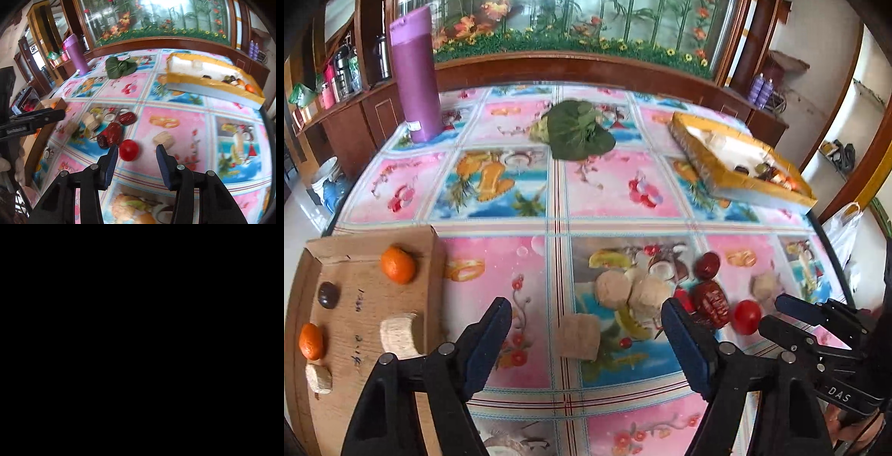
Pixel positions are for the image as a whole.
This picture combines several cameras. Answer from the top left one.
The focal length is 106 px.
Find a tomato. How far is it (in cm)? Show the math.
Pixel: (128, 149)
Edges: (119, 146), (137, 155)
Span in pixels = sqrt((137 - 119)**2 + (155 - 146)**2) = 20 px
True span ~ 2.8 cm
Distance = focal length * true span / span in pixels = 106 * 2.8 / 20 = 14.8 cm
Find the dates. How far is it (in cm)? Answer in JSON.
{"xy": [113, 131], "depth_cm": 16.5}
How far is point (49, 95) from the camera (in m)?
2.431
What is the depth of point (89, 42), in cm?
106.8
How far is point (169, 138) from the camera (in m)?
0.140
